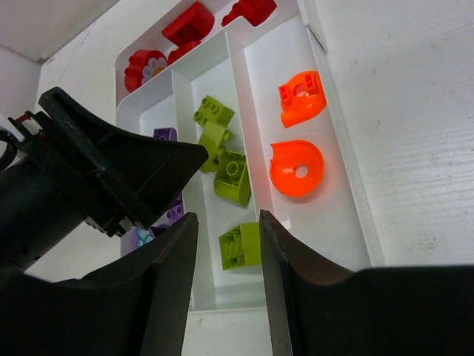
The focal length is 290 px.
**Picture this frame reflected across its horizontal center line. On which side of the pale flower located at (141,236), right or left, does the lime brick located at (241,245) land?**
right

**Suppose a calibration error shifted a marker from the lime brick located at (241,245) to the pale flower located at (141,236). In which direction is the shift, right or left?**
left

